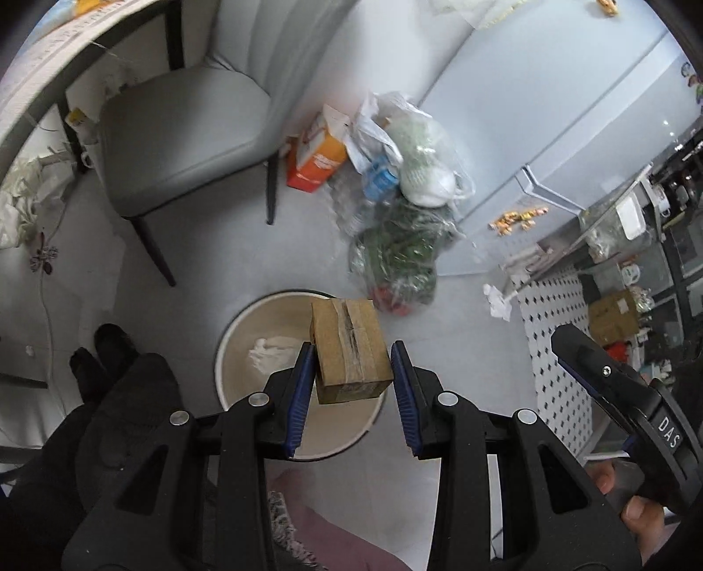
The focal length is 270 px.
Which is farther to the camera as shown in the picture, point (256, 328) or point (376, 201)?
point (376, 201)

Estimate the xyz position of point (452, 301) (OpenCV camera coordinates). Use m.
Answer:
(0.413, 0.081, 1.045)

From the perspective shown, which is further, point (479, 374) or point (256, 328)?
point (479, 374)

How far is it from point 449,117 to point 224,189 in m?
0.801

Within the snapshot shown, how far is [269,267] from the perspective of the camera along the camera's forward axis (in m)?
0.824

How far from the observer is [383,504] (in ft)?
2.152

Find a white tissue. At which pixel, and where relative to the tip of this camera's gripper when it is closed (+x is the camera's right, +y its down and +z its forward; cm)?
(268, 352), offset (-17.1, 11.2, 40.1)

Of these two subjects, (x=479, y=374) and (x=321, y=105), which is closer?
(x=321, y=105)

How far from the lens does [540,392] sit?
3.496ft

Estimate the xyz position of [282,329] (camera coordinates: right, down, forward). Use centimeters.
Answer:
(-12.6, 8.8, 48.1)

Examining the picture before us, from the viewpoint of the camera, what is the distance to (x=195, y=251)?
0.744m

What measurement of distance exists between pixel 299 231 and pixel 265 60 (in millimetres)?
576

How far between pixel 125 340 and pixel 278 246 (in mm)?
572

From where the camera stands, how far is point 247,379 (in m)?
0.492

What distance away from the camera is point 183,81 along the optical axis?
426 millimetres

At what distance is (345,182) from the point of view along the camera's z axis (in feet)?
2.922

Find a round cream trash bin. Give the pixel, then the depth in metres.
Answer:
(233, 338), 0.342 metres

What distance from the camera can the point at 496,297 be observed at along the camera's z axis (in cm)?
114.1

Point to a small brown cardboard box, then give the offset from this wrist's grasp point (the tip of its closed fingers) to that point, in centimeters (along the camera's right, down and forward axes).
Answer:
(349, 347), offset (0.0, -0.5, -1.1)

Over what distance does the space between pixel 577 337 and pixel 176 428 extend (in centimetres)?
18.1
